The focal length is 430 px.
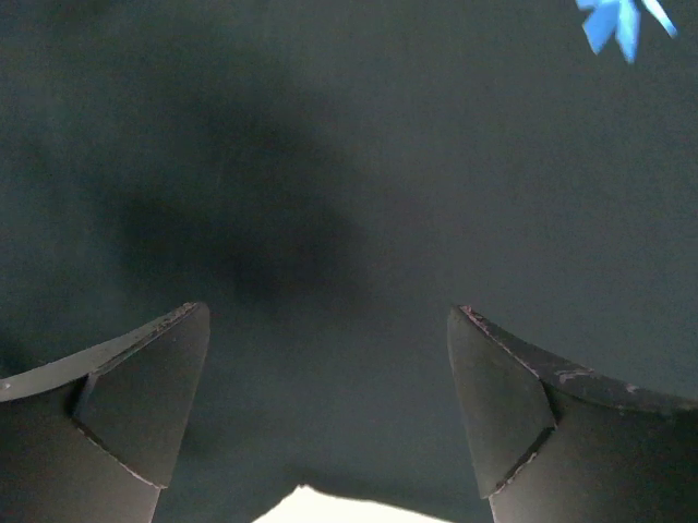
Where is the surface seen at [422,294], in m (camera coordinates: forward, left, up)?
(0.239, -0.046, -0.016)

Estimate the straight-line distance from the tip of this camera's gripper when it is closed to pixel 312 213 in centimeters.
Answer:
7.4

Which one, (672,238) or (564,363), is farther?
(672,238)

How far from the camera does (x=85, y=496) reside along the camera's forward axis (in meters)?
0.081

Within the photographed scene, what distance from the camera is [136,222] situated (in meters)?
0.202

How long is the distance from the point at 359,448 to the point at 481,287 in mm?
140

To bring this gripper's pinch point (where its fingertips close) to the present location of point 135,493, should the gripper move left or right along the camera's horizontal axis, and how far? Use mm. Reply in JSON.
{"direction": "left", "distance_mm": 43}

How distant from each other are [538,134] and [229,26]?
14.7 centimetres

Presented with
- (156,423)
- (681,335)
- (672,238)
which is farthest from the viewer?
(681,335)

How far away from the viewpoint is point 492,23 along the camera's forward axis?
0.588 ft

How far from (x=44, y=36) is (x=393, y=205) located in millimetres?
160

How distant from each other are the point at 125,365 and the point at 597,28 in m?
0.222

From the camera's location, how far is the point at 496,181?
0.213 m

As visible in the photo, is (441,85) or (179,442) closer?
(179,442)

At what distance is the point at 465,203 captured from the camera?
217 mm

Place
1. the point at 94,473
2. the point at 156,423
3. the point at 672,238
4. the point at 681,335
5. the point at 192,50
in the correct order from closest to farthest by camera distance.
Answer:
the point at 94,473
the point at 156,423
the point at 192,50
the point at 672,238
the point at 681,335

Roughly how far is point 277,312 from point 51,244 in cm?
11.4

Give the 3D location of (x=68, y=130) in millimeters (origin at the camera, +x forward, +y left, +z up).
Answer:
(180, 116, 58)

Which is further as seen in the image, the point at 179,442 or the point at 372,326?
the point at 372,326

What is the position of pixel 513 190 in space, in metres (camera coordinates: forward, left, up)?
(0.216, -0.087, 0.038)

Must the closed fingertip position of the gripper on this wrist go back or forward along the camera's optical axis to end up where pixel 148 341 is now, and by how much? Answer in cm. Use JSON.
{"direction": "back", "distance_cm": 4.3}

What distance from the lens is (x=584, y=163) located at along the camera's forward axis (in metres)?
0.214

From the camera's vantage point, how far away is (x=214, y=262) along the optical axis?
21.6cm

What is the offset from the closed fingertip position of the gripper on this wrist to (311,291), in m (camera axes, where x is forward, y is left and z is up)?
(0.080, 0.010, 0.003)

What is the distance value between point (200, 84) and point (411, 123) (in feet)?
0.307

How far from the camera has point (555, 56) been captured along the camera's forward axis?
18.8 centimetres

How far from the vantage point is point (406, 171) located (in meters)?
0.205
